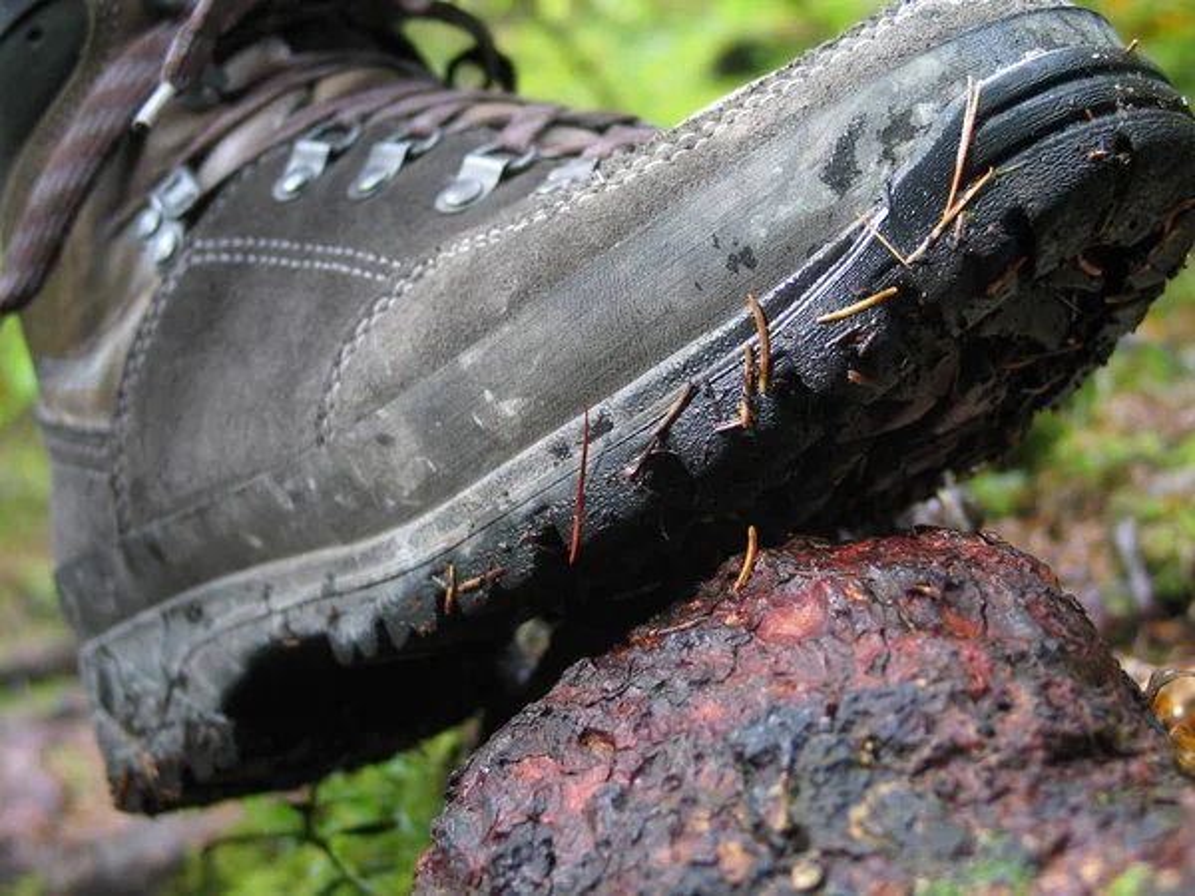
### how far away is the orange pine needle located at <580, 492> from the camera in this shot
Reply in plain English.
In this image, the depth of the orange pine needle located at <580, 492> is roughly 0.324 m.

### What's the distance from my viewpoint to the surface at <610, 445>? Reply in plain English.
Along the camera's viewing axis, the surface at <610, 445> is 0.323 m out.

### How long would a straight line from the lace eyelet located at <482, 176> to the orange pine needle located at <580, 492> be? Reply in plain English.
The straight-line distance between the lace eyelet located at <482, 176> and the orange pine needle located at <580, 492> is 0.082 m.

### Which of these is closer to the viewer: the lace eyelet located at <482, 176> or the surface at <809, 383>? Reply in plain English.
Checking the lace eyelet located at <482, 176> against the surface at <809, 383>, the one with less depth is the surface at <809, 383>.

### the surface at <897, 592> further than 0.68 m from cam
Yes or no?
no

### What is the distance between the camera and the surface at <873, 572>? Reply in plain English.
Along the camera's viewing axis, the surface at <873, 572> is 0.301 m out.

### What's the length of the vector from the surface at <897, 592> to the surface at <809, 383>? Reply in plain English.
As the crow flies, the surface at <897, 592> to the surface at <809, 383> is 0.039 m.

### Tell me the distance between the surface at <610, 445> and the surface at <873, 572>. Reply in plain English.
In the real scene, the surface at <610, 445> and the surface at <873, 572> are separated by 0.053 m, point to point.

